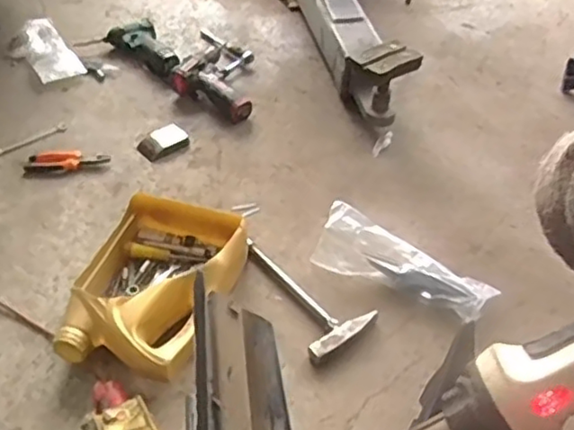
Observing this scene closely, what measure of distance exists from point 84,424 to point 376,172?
2.376ft

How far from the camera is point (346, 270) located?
3.443 feet

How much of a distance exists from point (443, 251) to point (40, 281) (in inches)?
26.36

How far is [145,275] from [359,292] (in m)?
0.35

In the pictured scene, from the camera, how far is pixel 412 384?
0.93 m

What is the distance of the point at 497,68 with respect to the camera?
156.7cm

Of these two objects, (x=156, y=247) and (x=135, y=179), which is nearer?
(x=156, y=247)

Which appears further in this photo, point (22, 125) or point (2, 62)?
point (2, 62)

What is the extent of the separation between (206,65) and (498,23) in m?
0.85

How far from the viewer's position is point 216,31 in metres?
1.62

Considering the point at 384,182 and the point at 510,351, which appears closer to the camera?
the point at 510,351

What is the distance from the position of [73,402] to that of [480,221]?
2.467 ft

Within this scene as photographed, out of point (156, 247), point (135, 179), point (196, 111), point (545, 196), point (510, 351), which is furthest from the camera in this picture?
point (196, 111)

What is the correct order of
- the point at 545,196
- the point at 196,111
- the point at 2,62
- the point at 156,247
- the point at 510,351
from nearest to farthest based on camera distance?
the point at 510,351
the point at 545,196
the point at 156,247
the point at 196,111
the point at 2,62

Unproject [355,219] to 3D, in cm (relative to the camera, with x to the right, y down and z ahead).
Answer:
(11.2, 0.7, 103.7)

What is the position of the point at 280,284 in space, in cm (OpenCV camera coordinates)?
(-1.1, 11.4, 103.5)

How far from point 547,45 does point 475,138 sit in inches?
18.70

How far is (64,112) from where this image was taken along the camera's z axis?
4.426ft

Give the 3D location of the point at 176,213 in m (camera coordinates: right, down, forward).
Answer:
(-0.183, -0.002, 1.055)

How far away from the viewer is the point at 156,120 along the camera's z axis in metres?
1.34

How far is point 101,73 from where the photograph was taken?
1.47 m

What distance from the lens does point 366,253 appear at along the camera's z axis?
3.381 feet

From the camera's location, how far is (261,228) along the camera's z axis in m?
1.14
